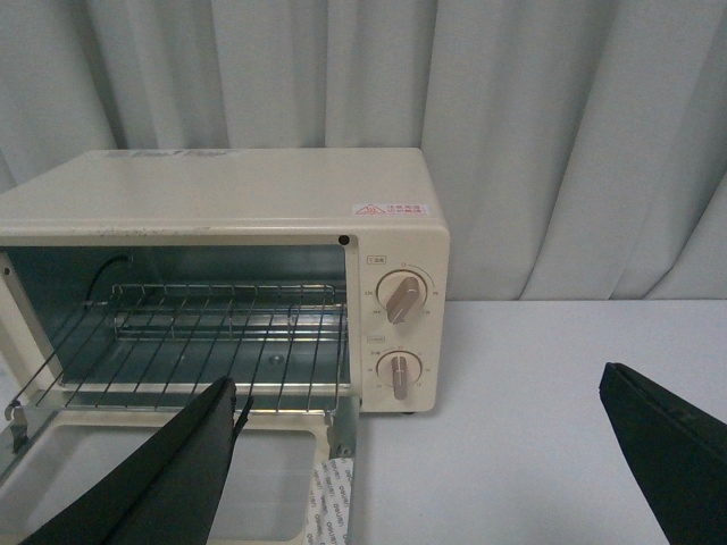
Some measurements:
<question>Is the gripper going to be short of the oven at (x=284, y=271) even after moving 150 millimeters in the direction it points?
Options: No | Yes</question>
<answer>Yes</answer>
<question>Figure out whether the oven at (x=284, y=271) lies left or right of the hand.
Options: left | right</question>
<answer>left</answer>
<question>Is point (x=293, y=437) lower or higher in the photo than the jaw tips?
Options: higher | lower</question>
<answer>lower</answer>
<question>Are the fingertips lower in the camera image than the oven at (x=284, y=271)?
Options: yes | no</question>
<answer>yes</answer>
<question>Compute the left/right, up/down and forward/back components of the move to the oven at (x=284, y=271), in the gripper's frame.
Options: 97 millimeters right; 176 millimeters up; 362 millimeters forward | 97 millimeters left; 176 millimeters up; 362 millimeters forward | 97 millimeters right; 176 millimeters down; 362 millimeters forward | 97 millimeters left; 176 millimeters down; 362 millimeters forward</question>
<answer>97 millimeters left; 176 millimeters down; 362 millimeters forward</answer>
